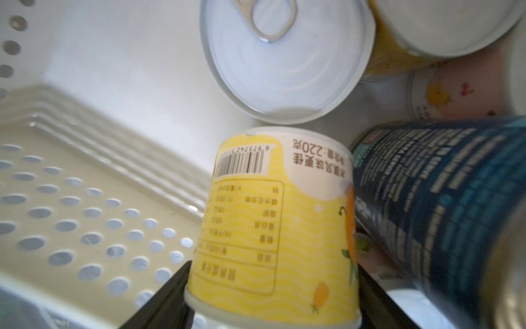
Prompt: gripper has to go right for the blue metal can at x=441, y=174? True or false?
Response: True.

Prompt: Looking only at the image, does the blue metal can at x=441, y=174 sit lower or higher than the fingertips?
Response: Higher.

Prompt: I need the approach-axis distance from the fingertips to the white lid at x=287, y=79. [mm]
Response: 34 mm.

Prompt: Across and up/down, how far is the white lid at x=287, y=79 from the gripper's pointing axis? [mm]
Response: Right: 9 mm / up: 83 mm.

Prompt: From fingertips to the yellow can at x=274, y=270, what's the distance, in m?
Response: 0.039 m.

